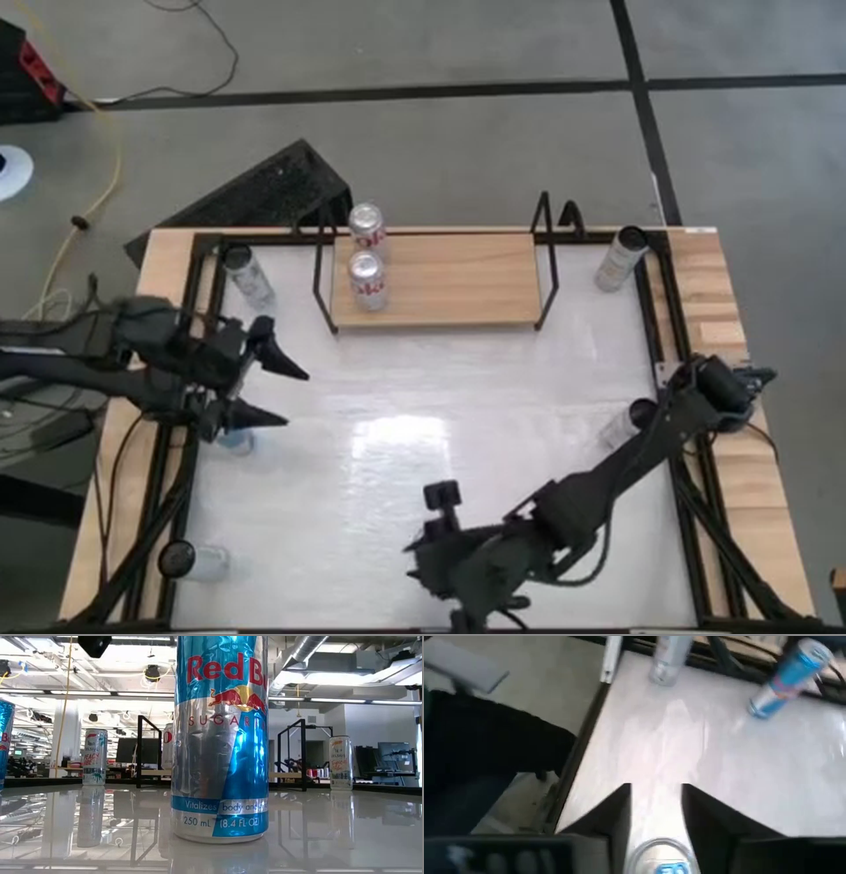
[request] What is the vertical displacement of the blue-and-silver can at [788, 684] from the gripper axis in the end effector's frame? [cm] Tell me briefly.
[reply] 4.5 cm up in the tool frame.
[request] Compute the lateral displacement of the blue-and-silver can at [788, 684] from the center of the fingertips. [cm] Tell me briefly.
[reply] About 23.5 cm to the right.
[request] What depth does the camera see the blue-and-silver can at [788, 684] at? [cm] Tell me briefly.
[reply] 34.6 cm.
